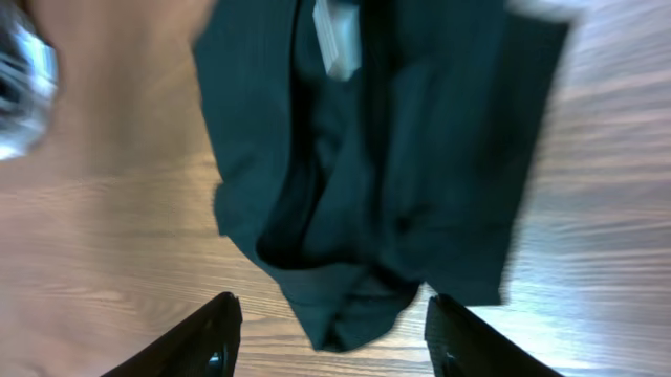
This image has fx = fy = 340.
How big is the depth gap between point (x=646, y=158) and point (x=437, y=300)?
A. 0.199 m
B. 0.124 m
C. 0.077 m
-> C
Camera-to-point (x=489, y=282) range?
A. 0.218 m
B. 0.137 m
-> A
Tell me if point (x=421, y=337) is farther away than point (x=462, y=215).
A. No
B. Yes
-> B
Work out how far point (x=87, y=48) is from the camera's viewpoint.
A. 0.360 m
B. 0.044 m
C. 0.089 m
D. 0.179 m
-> A
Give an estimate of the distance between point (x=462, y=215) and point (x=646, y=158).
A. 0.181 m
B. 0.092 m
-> B
